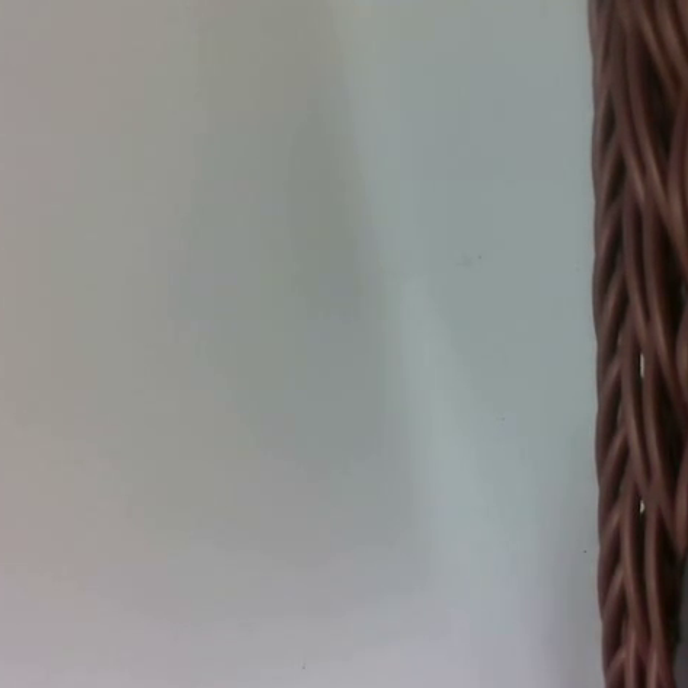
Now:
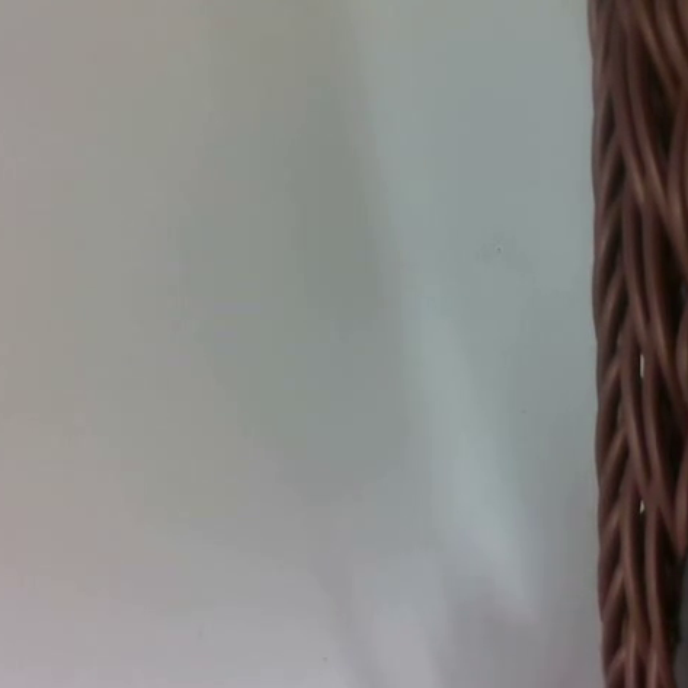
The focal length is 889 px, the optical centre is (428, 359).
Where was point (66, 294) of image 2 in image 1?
[40, 302]
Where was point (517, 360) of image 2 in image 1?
[495, 367]
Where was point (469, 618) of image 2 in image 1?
[447, 627]
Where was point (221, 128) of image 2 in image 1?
[199, 135]
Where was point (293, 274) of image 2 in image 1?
[270, 281]
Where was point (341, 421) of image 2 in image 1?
[318, 429]
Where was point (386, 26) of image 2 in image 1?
[364, 35]
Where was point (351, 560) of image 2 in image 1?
[328, 569]
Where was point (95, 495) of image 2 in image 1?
[69, 504]
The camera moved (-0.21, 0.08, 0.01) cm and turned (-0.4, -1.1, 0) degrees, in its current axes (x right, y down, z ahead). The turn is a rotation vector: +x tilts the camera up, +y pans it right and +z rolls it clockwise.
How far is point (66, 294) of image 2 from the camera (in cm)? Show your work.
Match in image 1: (40, 302)
Lens distortion: small
Corrected for the turn = (40, 302) rotated by (0.4, 1.1, 0) degrees = (60, 296)
Parallax in x = 60 - 66 = -6 px, too small to triangulate
Depth by eye ~ 35.9 cm
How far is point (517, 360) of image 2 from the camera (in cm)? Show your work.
Match in image 1: (495, 367)
Lens distortion: small
Corrected for the turn = (495, 367) rotated by (0.4, 1.1, 0) degrees = (512, 361)
Parallax in x = 512 - 517 = -5 px, too small to triangulate
Depth by eye ~ 44.3 cm
